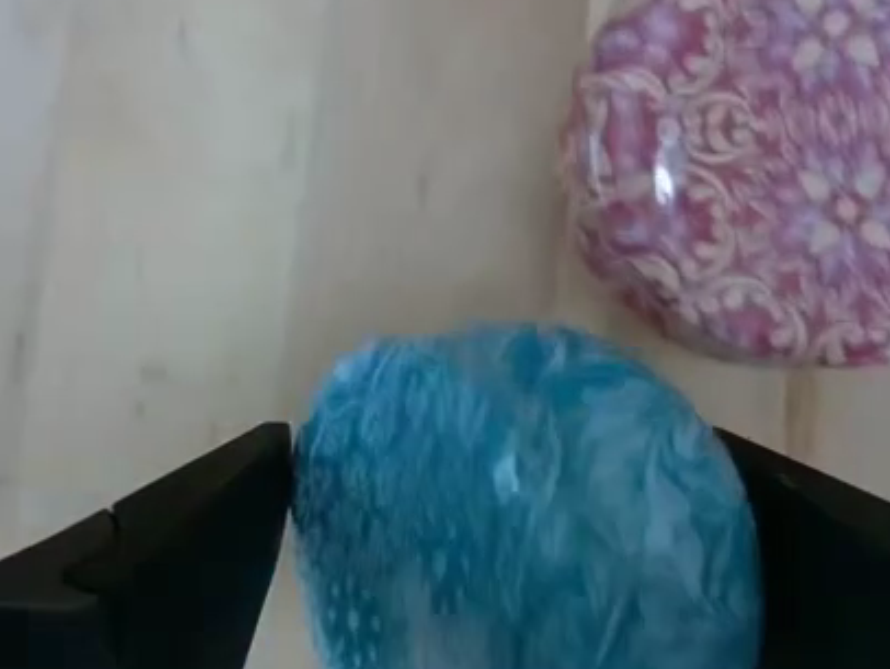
If a card slides sideways across the lens and the small blue round candle at column 522, row 512 is still visible after the pink round candle at column 818, row 139 is hidden, which side did the card come from, right or left? Return JSON.
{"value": "right"}
To stop the small blue round candle at column 522, row 512 from being pushed sideways into the pink round candle at column 818, row 139, which side of the small blue round candle at column 522, row 512 should a stopper go on, right or left, as the camera sees it? Return JSON.
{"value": "right"}
